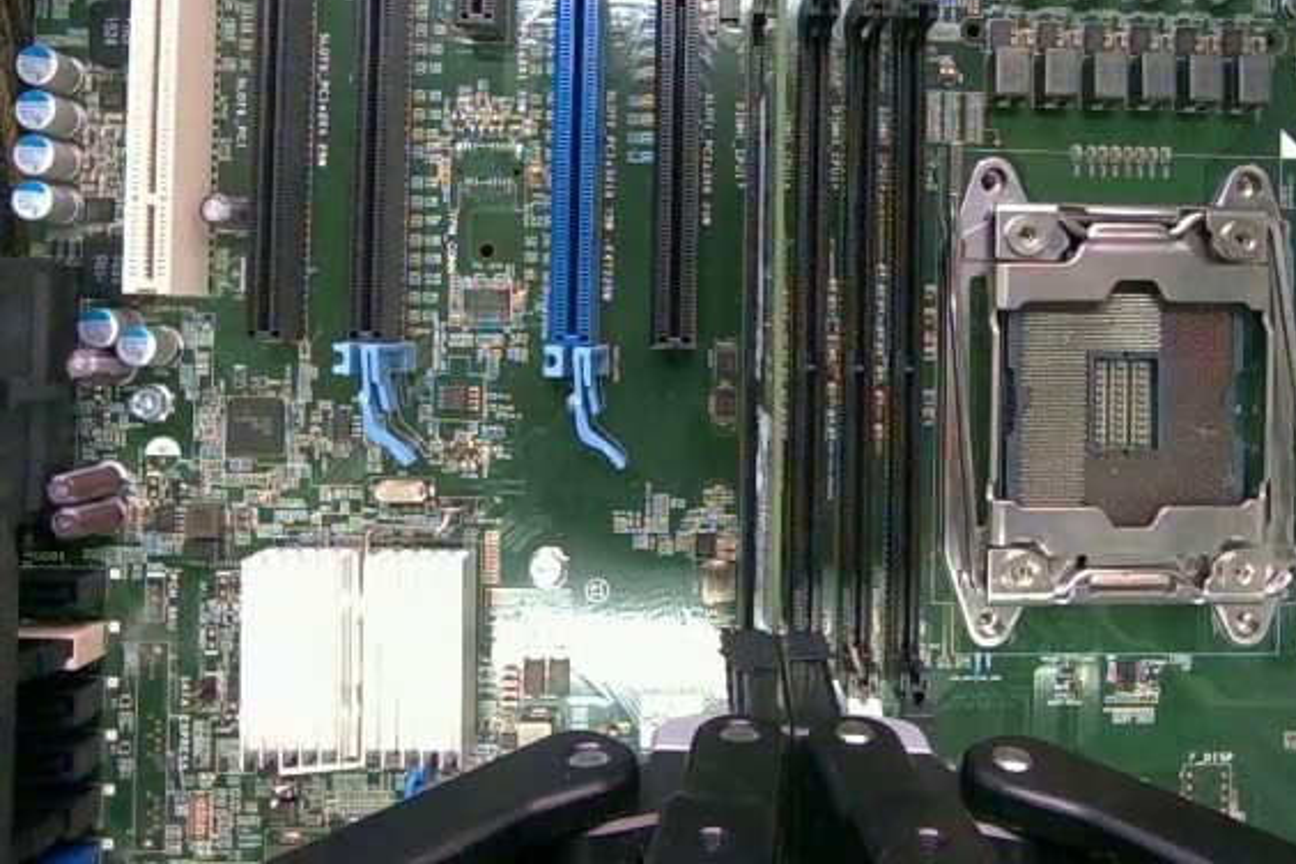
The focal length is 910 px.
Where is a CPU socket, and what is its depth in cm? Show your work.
Location: (1131, 387)
Endpoints: (1135, 207), (1135, 603)
Apparent size = 603 - 207 = 396 px
Real size ≈ 8.3 cm
Distance from the camera = focal length × real size / apparent size = 910 × 8.3 / 396 = 19.1 cm
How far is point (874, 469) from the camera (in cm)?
19.1
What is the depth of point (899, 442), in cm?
19.1
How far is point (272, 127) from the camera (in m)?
0.19
